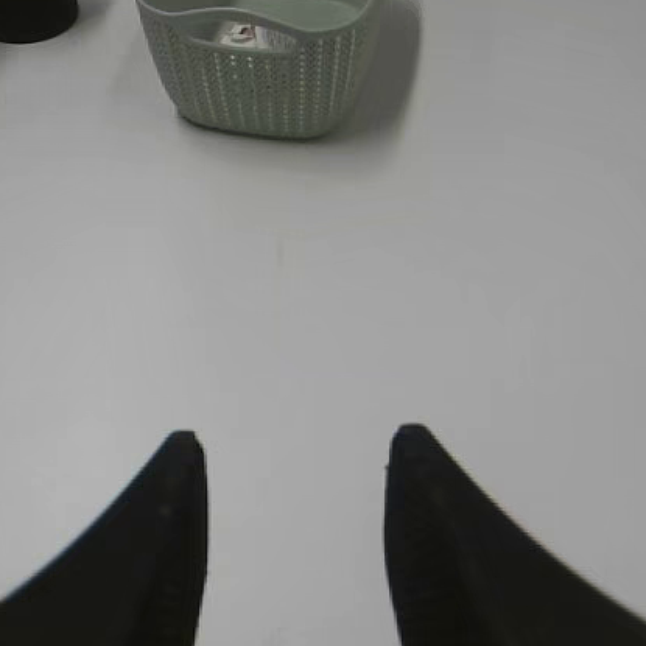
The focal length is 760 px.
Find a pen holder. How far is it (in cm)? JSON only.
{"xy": [19, 3], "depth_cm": 56.0}
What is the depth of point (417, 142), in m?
0.51
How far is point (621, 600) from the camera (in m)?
0.33
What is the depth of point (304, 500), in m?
0.36
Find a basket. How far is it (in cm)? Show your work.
Pixel: (260, 73)
Opposite edges: (153, 59), (369, 59)
Span in the image = 369 − 153 = 216 px
True span ≈ 13.6 cm
Depth = focal length × true span ÷ span in the image = 760 × 13.6 ÷ 216 = 47.9 cm
